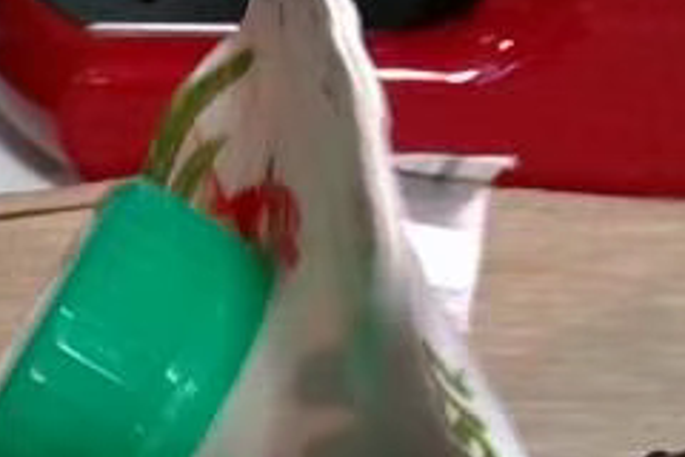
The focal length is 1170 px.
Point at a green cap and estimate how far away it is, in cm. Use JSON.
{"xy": [98, 412], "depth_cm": 9.2}
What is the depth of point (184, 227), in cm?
9.6
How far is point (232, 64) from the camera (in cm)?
10.9
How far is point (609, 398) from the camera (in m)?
0.240
